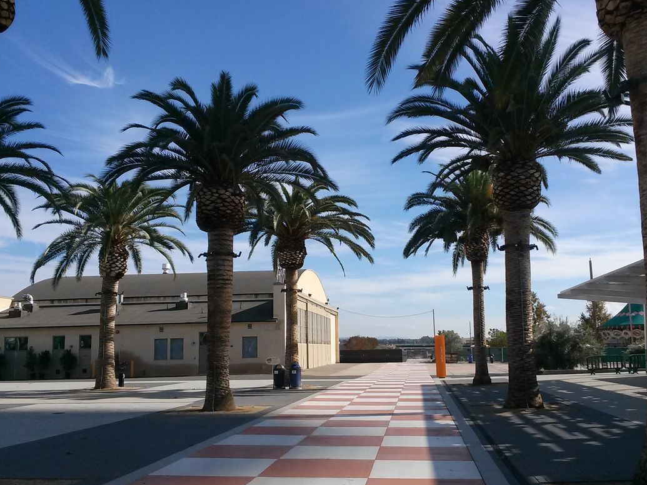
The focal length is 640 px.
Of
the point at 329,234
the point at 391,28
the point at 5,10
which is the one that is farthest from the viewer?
the point at 329,234

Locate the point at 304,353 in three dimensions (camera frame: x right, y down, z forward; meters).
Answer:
(-1.26, 7.22, 41.41)

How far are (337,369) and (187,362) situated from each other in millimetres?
10370

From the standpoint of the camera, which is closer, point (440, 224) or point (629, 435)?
point (629, 435)

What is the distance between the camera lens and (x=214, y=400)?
16091mm

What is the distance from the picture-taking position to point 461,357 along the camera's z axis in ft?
220

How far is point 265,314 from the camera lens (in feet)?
130

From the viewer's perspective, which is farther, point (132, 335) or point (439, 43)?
point (132, 335)

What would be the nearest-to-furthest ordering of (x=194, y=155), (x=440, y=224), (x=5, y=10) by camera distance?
1. (x=5, y=10)
2. (x=194, y=155)
3. (x=440, y=224)

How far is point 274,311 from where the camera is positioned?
39091 mm

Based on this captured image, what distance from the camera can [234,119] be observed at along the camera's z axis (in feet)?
54.5

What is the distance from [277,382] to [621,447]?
1598 cm

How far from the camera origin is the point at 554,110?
49.2 ft

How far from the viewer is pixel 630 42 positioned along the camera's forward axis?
22.7ft

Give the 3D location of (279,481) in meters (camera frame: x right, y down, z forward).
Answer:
(-0.56, 3.05, 8.08)

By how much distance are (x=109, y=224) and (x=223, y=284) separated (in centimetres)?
1138

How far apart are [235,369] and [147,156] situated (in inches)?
948

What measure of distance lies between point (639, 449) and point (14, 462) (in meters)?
9.34

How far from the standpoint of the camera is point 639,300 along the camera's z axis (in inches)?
1188

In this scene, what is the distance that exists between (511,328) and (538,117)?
5060 mm

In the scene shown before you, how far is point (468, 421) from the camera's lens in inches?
536

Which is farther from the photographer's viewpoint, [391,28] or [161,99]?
[161,99]

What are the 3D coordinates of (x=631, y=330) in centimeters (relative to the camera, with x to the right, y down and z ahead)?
(2277, 649, 4615)
